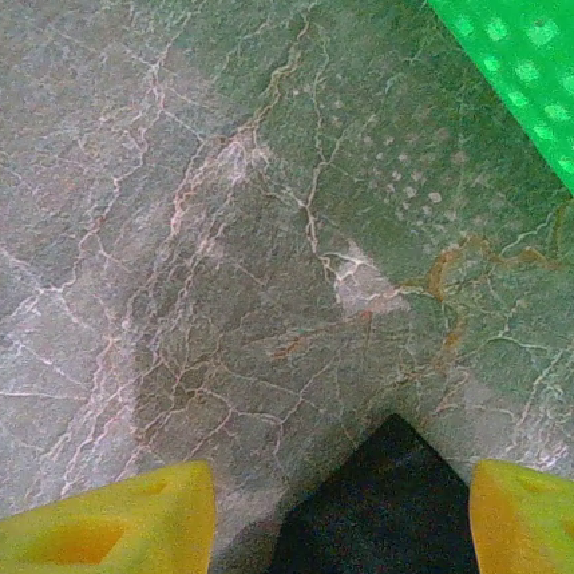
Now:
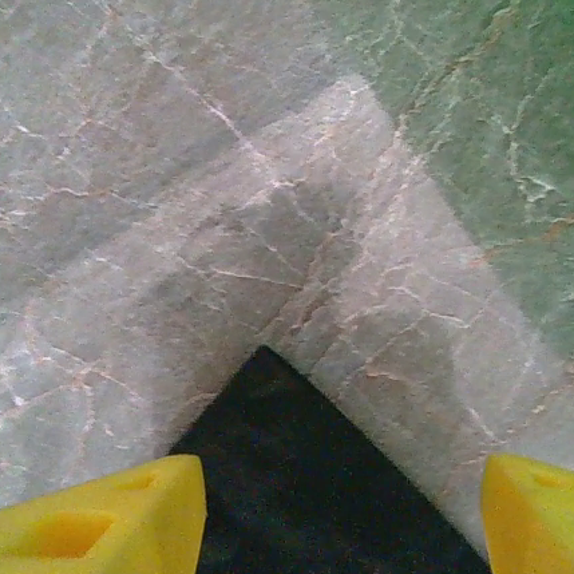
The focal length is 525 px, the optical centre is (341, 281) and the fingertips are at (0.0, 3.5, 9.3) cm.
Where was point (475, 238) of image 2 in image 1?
[279, 327]
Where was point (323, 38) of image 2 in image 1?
[72, 121]
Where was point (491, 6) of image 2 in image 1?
[267, 64]
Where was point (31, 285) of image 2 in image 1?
out of view
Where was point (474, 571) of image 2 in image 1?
out of view
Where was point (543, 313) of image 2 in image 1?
[368, 400]
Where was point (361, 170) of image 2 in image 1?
[137, 266]
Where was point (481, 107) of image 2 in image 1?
[268, 181]
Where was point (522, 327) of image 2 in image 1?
[346, 416]
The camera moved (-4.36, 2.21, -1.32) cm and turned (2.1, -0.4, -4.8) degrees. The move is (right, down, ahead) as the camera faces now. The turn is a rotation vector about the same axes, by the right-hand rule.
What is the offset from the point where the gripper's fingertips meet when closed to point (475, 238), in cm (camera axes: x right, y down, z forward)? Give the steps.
In image 1: (279, 327)
Lens distortion: small
Without the rotation = (279, 327) rotated by (-2.1, 0.4, 4.8) degrees = (278, 341)
Disparity in x = 278 - 475 = -197 px
Pixels from centre = 278 - 341 = -63 px
Depth = (focal length · move right - pixels from centre · move ahead) / disparity = (525 · (-4.36) - (-63) · (-1.32)) / (-197) = (-2289 - 83.16) / (-197) = -2372.16 / (-197) = 12.0 cm
Right of the camera = (x - centre x) · depth / focal length = (475 - 341) · 12.0 / 525 = 3.1 cm
Down from the camera = (y - centre y) · depth / focal length = (238 - 281) · 12.0 / 525 = -1.0 cm
Offset = (right, down, depth) - fingertips = (3.1, -1.0, 12.0) - (0.0, 3.5, 9.3) = (3.1, -4.5, 2.7) cm
Between the fingers? no
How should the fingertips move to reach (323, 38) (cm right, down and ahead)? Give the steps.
In image 1: (72, 121)
Lens distortion: small
Without the rotation = (72, 121) rotated by (-2.1, 0.4, 4.8) degrees = (93, 121)
Disparity in x = 93 - 323 = -230 px
Pixels from centre = 93 - 341 = -248 px
Depth = (focal length · move right - pixels from centre · move ahead) / disparity = (525 · (-4.36) - (-248) · (-1.32)) / (-230) = (-2289 - 327.36) / (-230) = -2616.36 / (-230) = 11.4 cm
Right of the camera = (x - centre x) · depth / focal length = (323 - 341) · 11.4 / 525 = -0.4 cm
Down from the camera = (y - centre y) · depth / focal length = (38 - 281) · 11.4 / 525 = -5.3 cm
Offset = (right, down, depth) - fingertips = (-0.4, -5.3, 11.4) - (0.0, 3.5, 9.3) = (-0.4, -8.8, 2.1) cm
Between the fingers? no
